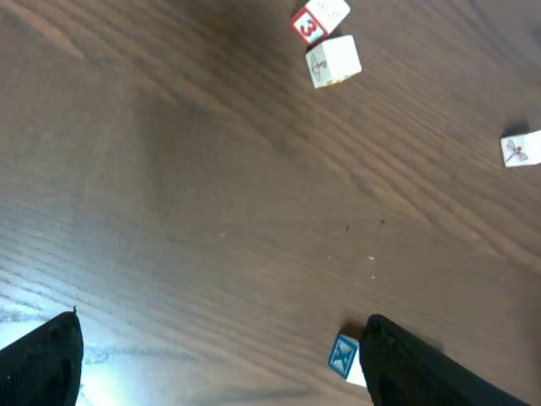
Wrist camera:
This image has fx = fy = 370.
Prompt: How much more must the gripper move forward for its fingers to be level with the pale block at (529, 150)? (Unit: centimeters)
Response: 26.8

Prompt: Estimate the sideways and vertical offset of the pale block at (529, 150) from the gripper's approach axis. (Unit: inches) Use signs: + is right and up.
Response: (11.7, -1.4)

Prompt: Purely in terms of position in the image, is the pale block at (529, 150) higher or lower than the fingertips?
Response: higher

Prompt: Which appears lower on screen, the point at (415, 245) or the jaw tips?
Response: the jaw tips

